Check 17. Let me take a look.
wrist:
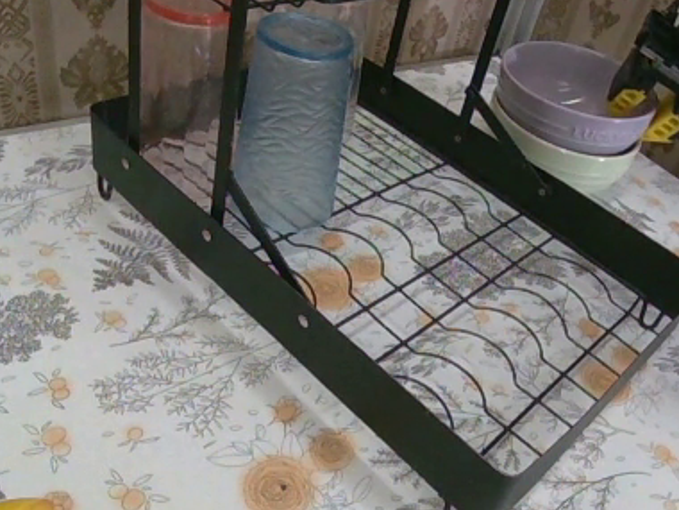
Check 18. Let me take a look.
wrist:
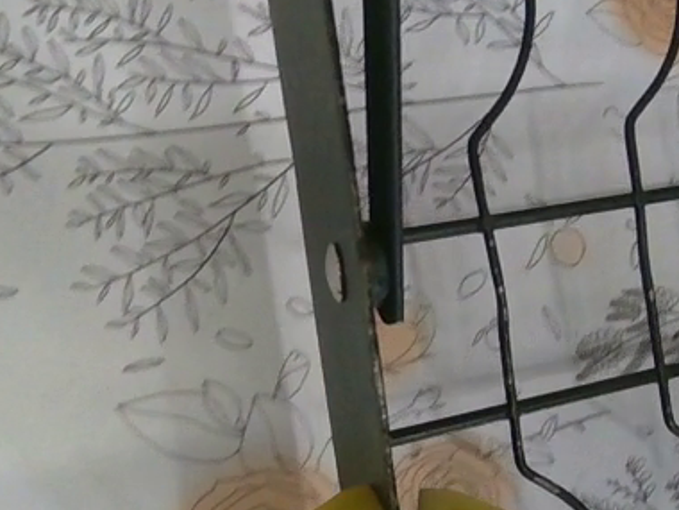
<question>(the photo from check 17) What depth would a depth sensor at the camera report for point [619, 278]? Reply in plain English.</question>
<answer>Roughly 56.3 centimeters from the viewpoint.</answer>
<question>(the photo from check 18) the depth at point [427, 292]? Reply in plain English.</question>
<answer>Roughly 15.7 centimeters from the viewpoint.</answer>
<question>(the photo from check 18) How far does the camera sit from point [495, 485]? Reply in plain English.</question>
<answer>15.7 centimeters or so.</answer>
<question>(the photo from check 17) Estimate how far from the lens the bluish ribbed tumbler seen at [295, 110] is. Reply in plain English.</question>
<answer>Depth: 47.7 centimeters.</answer>
